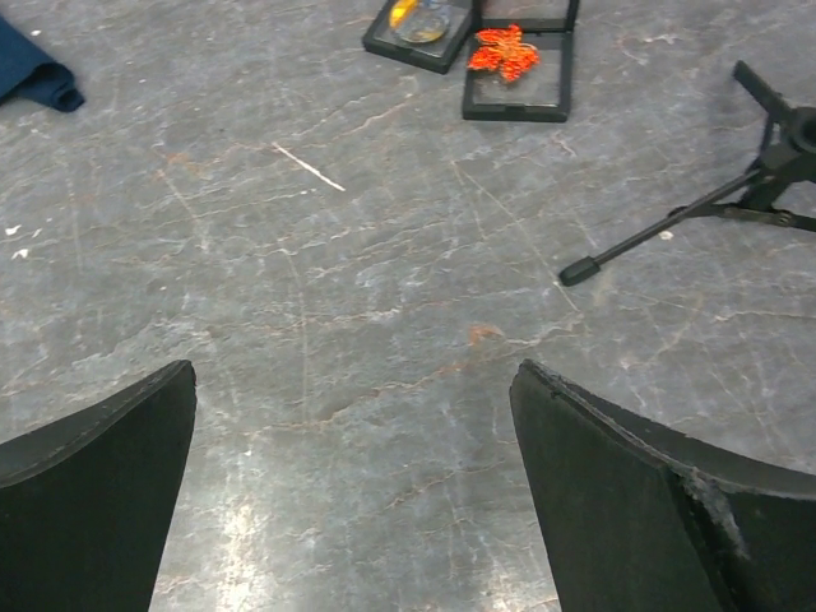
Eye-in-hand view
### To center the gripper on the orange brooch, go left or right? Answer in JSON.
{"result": "right"}

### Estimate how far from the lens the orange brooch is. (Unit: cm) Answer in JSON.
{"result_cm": 36.9}

